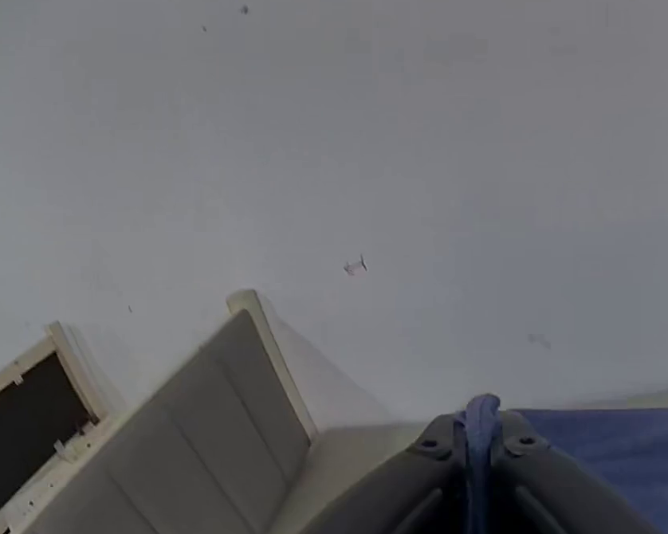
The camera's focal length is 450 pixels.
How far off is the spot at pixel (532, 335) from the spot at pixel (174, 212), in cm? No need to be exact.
My estimate is 84 centimeters.

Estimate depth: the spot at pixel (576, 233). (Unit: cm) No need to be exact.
About 72 centimeters from the camera.

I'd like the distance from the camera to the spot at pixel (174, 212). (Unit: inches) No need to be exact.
The camera is 41 inches from the spot at pixel (174, 212).

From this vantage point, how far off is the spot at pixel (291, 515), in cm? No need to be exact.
The depth is 87 centimeters.

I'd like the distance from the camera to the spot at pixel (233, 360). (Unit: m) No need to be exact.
0.91 meters from the camera.

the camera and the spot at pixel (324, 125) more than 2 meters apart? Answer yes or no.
no

